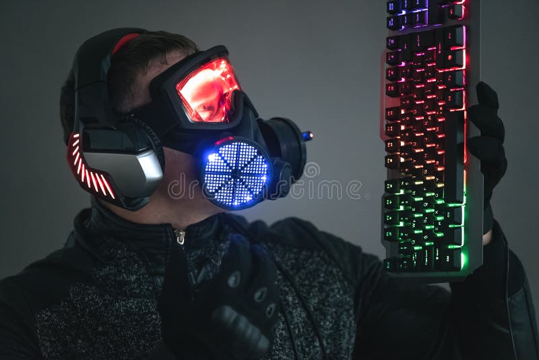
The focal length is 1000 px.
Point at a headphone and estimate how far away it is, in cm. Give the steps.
Pixel: (110, 133)
Endpoints: (91, 38), (126, 208)
Apparent size = √((126 - 91)² + (208 - 38)²) = 174 px
Actual size ≈ 20.7 cm
Depth = focal length × actual size / apparent size = 1000 × 20.7 / 174 = 119.0 cm
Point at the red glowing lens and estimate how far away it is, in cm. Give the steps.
Pixel: (209, 92)
Endpoints: (195, 122), (225, 56)
Apparent size = √((225 - 195)² + (122 - 56)²) = 72 px
Actual size ≈ 9.1 cm
Depth = focal length × actual size / apparent size = 1000 × 9.1 / 72 = 126.4 cm
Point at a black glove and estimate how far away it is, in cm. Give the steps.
Pixel: (488, 145)
Endpoints: (484, 83), (490, 228)
Apparent size = √((490 - 484)² + (228 - 83)²) = 145 px
Actual size ≈ 16.7 cm
Depth = focal length × actual size / apparent size = 1000 × 16.7 / 145 = 115.2 cm
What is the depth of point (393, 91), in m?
1.217
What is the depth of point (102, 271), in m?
1.289
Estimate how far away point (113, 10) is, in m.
1.590
